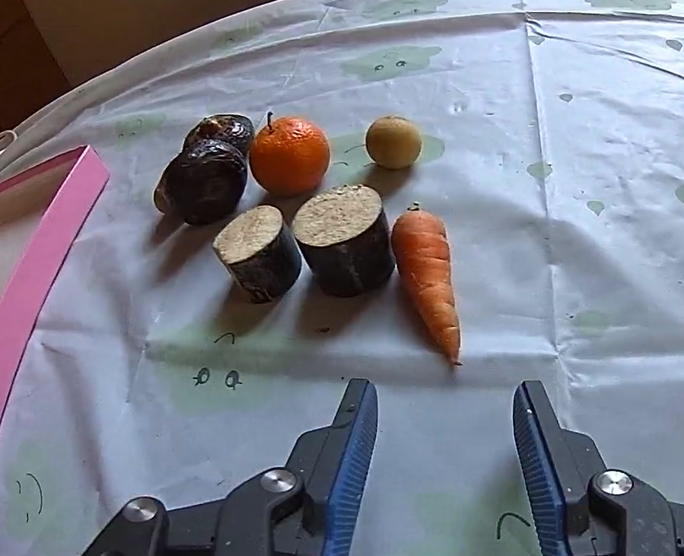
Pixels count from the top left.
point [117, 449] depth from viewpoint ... 16.7 centimetres
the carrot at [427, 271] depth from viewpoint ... 15.5 centimetres
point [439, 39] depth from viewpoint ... 28.4 centimetres
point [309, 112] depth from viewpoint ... 27.3 centimetres
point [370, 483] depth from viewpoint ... 13.0 centimetres
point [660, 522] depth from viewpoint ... 5.7 centimetres
